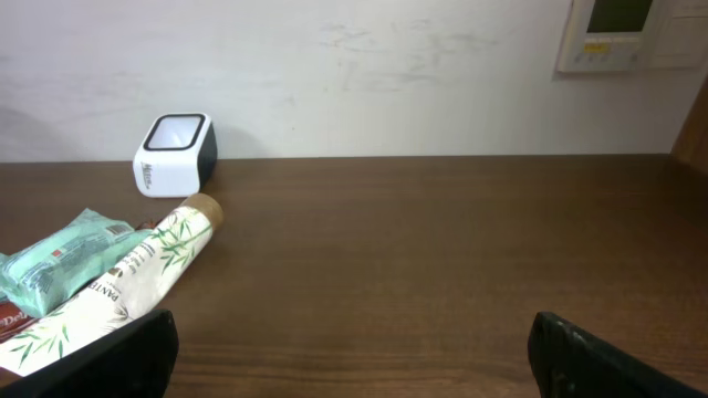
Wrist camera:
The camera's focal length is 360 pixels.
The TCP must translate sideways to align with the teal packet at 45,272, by 24.6 centimetres left.
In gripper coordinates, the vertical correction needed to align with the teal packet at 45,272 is 10.2 centimetres down.
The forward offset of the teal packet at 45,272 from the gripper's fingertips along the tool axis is 16.1 centimetres.
